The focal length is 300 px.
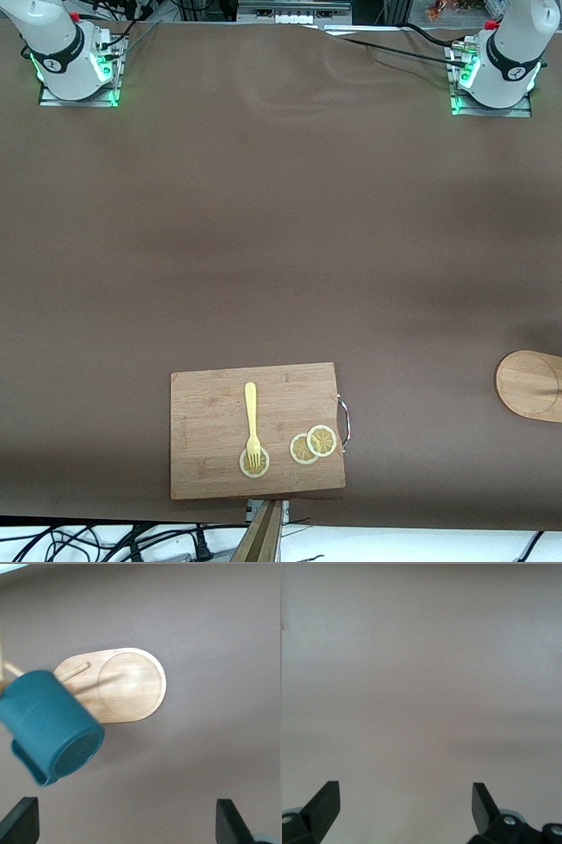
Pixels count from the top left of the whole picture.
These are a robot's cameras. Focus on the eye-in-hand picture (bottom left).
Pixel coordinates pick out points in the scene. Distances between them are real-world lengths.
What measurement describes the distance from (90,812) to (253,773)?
315 millimetres

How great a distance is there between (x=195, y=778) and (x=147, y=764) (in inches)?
3.67

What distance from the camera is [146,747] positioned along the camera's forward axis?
569 mm

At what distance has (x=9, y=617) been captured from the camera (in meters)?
0.577

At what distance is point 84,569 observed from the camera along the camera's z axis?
56.0cm

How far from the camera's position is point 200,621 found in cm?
54.7

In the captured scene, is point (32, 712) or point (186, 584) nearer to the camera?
point (32, 712)

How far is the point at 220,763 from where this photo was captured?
1.832 feet

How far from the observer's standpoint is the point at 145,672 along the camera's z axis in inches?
21.71

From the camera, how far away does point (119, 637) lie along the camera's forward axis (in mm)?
561

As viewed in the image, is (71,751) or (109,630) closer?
(71,751)

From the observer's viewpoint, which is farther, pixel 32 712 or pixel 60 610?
pixel 60 610

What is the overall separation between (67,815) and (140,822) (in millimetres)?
141

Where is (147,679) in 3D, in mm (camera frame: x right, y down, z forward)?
(13, -46, 552)

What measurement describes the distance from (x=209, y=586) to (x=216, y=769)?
1.118 feet

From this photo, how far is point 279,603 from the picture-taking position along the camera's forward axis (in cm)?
53.2

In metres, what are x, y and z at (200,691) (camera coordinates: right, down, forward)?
(0.112, -0.025, 0.554)
